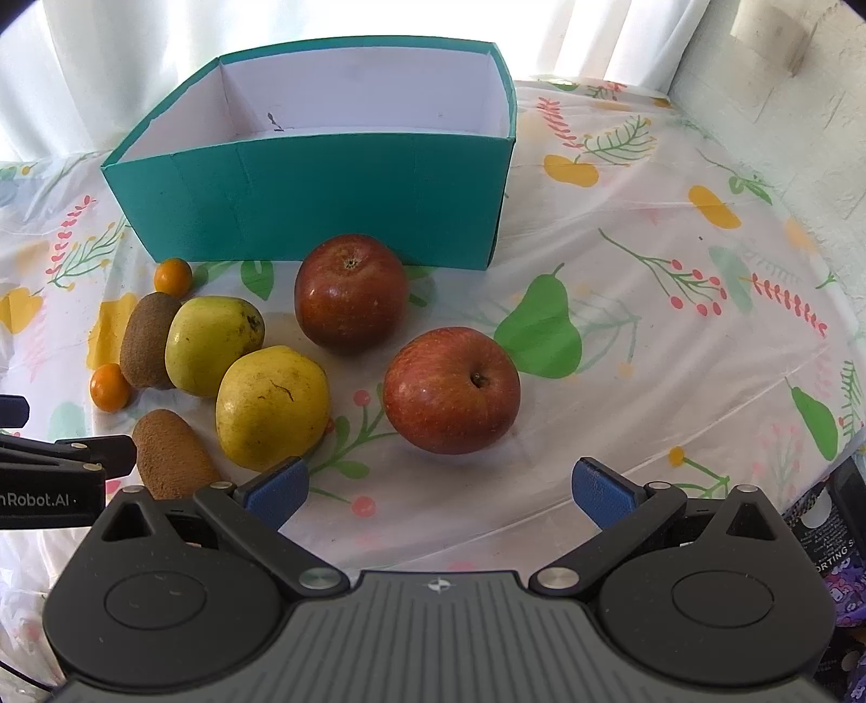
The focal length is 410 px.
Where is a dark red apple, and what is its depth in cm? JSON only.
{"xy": [452, 386], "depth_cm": 18.2}
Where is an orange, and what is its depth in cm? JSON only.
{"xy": [109, 389], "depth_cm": 20.1}
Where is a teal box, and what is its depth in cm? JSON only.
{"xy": [277, 150], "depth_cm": 19.2}
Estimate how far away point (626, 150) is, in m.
0.387
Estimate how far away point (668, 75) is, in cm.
45.7
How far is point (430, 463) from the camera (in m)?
0.217
